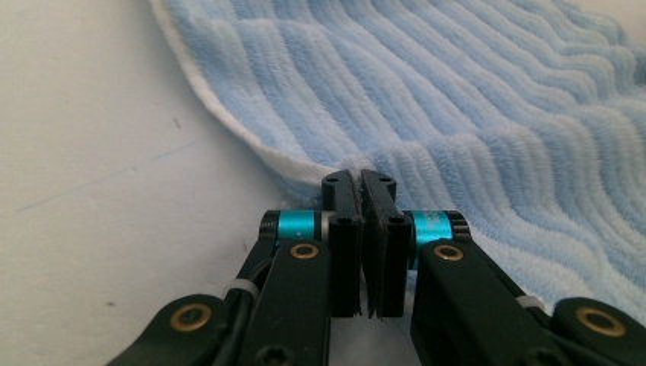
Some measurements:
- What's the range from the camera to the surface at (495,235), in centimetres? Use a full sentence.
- In this image, the depth of the surface at (495,235) is roughly 10.8 cm.
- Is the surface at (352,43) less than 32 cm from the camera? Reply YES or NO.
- YES
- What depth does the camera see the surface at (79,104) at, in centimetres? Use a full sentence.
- The camera sees the surface at (79,104) at a depth of 12.5 cm.
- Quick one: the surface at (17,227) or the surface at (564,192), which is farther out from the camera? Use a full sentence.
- Of the surface at (564,192) and the surface at (17,227), the one sitting further away is the surface at (564,192).
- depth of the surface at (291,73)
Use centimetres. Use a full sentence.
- Seen from the camera, the surface at (291,73) lies at a depth of 13.5 cm.
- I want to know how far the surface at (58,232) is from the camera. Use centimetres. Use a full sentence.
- From the viewpoint of this photo, the surface at (58,232) is 9.9 cm away.
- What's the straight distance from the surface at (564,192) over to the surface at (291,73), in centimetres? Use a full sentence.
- The surface at (291,73) lies at a distance from the surface at (564,192) of about 11.8 cm.
